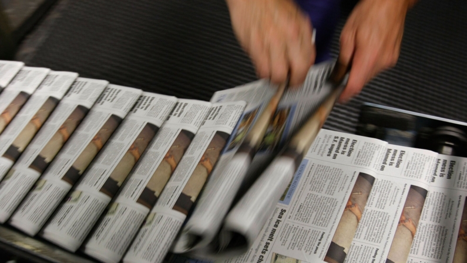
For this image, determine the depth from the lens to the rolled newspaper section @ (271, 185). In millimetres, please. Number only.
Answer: 654
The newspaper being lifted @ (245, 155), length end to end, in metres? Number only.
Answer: 0.336
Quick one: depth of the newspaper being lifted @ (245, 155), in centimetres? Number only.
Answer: 68.7
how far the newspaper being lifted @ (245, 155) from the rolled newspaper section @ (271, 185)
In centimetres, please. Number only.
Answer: 6.0
